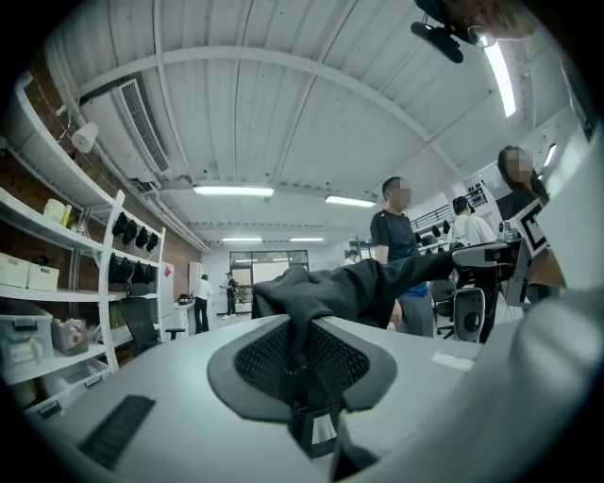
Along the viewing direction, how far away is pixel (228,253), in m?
around 5.25 metres

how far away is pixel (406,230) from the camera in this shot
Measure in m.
around 0.92 metres

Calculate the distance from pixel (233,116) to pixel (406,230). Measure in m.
around 2.08 metres

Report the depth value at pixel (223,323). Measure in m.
around 3.77 metres

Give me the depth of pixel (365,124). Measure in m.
around 1.45 metres

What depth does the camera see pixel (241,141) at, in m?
around 1.59 metres

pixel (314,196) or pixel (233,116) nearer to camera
pixel (233,116)

